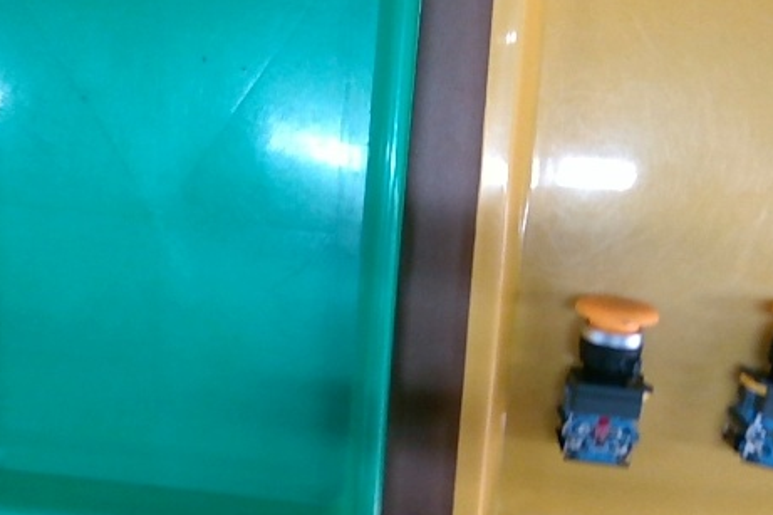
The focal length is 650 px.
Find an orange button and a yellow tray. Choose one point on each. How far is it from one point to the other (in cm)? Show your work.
Orange button: pixel (612, 314), depth ~ 30.2 cm
Yellow tray: pixel (721, 138), depth ~ 30.7 cm
Difference across the image ~ 9.9 cm
Depth difference = 30.7 - 30.2 = 0.5 cm
Total distance = sqrt(difference across the image**2 + depth difference**2) = sqrt(9.9**2 + 0.5**2) = 9.9 cm
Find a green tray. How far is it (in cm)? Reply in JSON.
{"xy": [146, 116], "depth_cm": 32.0}
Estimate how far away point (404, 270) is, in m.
0.33
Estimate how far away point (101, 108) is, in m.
0.32
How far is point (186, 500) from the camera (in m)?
0.35
